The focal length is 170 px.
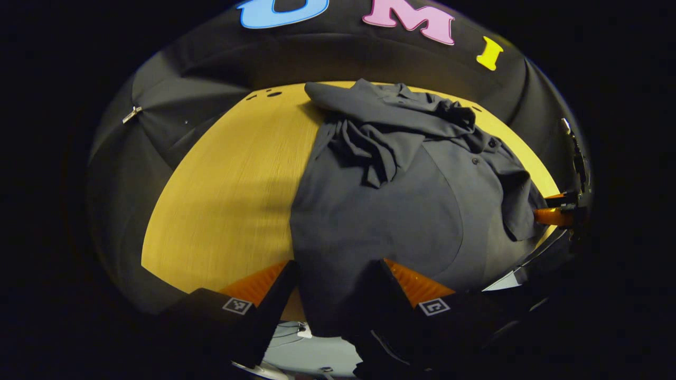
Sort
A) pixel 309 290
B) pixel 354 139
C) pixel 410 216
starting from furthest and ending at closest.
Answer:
pixel 354 139 → pixel 410 216 → pixel 309 290

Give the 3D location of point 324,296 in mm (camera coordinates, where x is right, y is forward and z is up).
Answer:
(-11, 123, -102)

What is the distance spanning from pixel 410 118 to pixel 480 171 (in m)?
0.155

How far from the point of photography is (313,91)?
0.291 meters

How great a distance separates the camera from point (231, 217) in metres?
0.182

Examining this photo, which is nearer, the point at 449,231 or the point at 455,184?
the point at 449,231

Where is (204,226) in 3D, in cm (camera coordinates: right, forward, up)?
(-17.9, 17.3, -5.0)

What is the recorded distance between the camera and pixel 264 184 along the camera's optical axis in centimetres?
21.2

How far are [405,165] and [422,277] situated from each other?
156mm

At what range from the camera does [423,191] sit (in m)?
0.187

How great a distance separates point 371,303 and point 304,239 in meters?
0.096

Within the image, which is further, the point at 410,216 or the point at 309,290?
the point at 410,216

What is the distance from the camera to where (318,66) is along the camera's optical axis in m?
0.437

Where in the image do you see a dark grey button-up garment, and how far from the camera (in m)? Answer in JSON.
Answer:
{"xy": [380, 211], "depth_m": 0.175}

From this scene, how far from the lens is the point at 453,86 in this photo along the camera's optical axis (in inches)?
18.01

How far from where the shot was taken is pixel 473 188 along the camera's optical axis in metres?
0.179

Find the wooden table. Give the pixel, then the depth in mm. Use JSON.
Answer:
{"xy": [222, 184], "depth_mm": 216}

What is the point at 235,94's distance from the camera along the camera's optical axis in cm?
48.3

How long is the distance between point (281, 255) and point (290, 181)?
10.8cm
